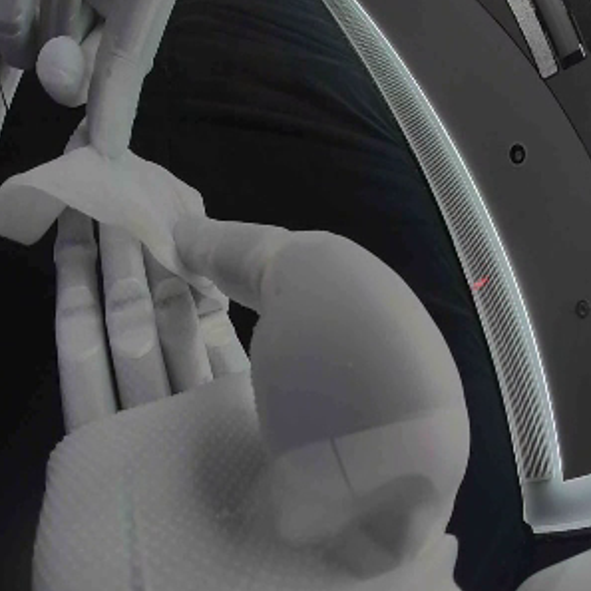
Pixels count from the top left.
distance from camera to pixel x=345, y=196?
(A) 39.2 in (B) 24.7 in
A
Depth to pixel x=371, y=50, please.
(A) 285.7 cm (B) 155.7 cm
B
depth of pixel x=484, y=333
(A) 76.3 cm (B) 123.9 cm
B
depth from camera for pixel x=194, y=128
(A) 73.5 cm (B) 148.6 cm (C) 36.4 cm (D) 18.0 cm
A
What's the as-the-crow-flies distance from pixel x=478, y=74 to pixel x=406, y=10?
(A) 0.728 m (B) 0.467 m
A
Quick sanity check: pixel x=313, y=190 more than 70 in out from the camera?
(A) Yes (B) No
B
